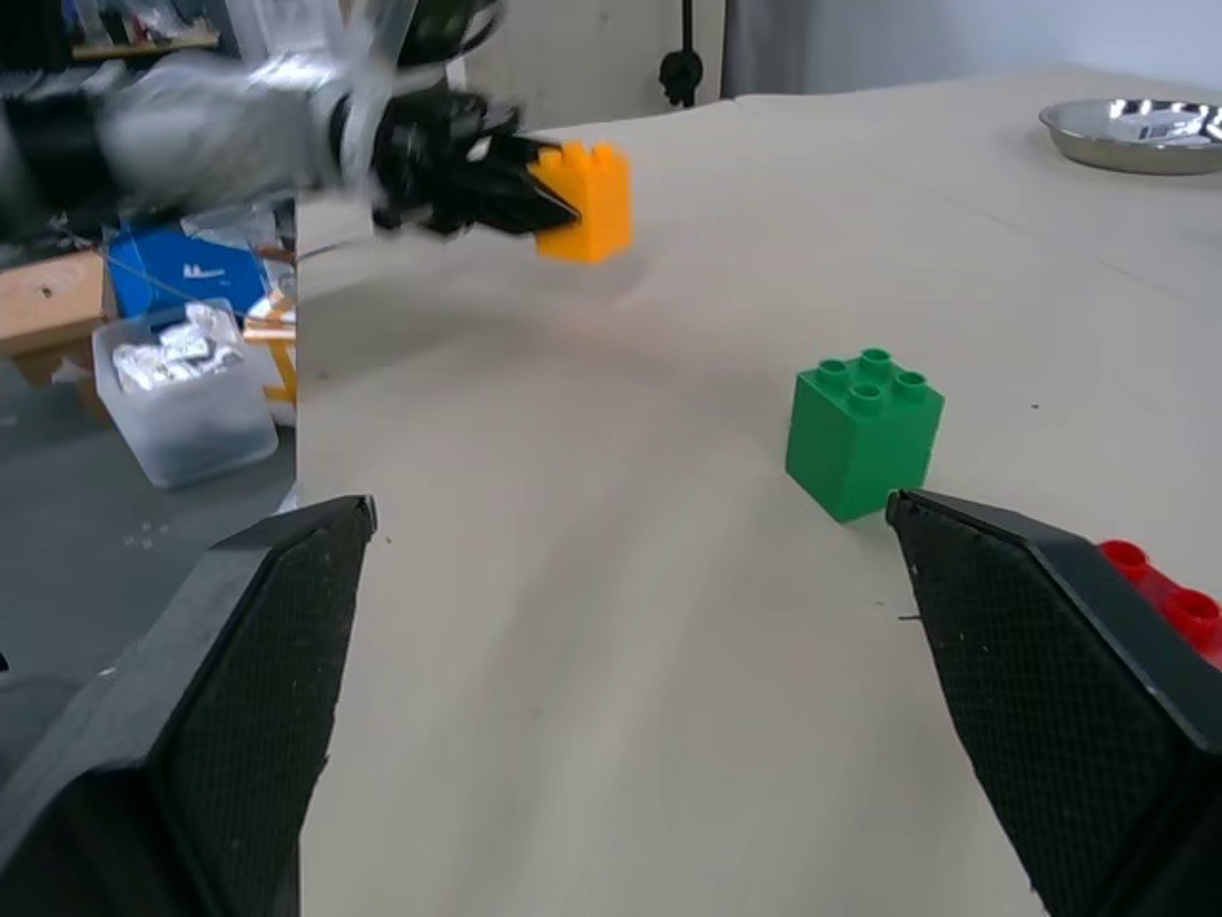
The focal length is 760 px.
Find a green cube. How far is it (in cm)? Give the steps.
Location: (863, 434)
Edges: (790, 418), (931, 453)
Apparent span = sqrt((931 - 790)^2 + (453 - 418)^2) = 145 px
Real span ≈ 4.3 cm
Depth = focal length * real span / apparent span = 760 * 4.3 / 145 = 22.5 cm
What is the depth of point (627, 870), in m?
0.150
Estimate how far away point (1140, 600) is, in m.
0.068
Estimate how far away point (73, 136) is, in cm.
32.7
